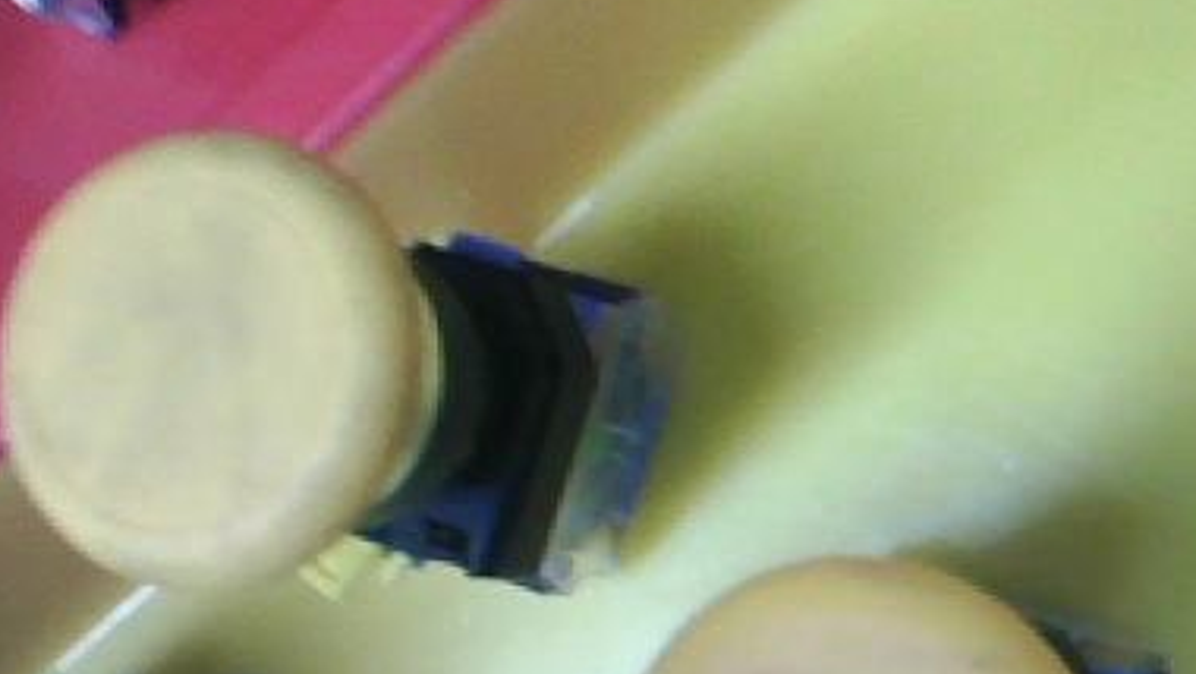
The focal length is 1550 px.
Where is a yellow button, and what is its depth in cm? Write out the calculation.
Position in the image: (221, 373)
Edge pixels: (30, 488), (388, 231)
Apparent size = √((388 - 30)² + (488 - 231)²) = 441 px
Real size ≈ 3.7 cm
Distance from the camera = focal length × real size / apparent size = 1550 × 3.7 / 441 = 13.0 cm
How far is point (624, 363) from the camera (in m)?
0.18
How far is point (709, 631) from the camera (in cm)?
12.2
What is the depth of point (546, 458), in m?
0.17
